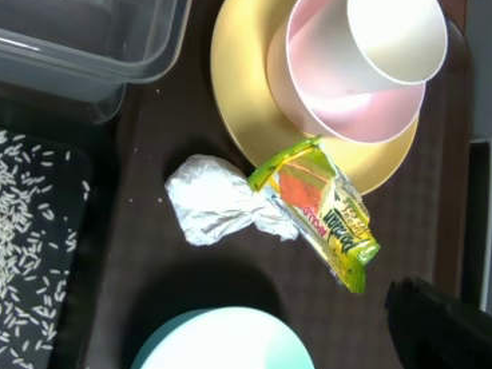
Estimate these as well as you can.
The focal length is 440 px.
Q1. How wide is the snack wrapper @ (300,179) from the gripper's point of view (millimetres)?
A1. 48 millimetres, roughly.

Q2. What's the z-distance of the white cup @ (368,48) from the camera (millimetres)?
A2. Roughly 262 millimetres from the viewpoint.

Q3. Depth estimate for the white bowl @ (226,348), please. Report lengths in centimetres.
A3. I'd estimate 27.5 centimetres.

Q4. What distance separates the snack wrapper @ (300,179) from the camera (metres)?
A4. I'd estimate 0.277 metres.

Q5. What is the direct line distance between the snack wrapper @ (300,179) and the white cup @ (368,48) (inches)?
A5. About 3.5 inches, straight-line.

